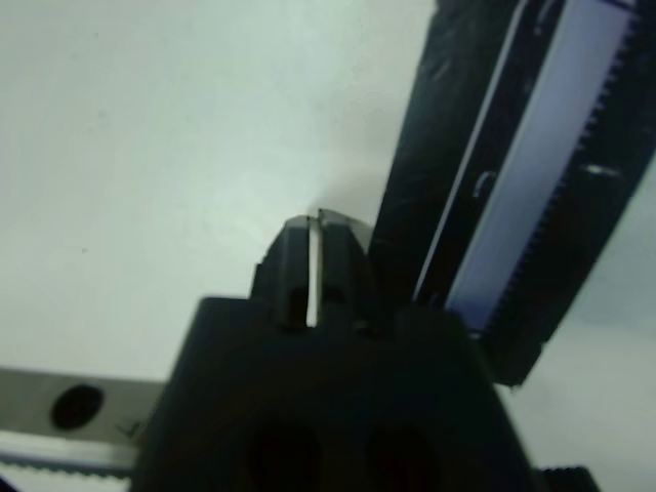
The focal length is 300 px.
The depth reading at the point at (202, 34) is one hundred six millimetres.
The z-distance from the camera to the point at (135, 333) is one hundred seventy-four millimetres.
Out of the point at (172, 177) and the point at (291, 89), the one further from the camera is the point at (172, 177).
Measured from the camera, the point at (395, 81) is ninety-three millimetres away.
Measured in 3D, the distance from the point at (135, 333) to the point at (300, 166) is one hundred forty millimetres.
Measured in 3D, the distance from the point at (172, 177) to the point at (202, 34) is fifty-five millimetres.
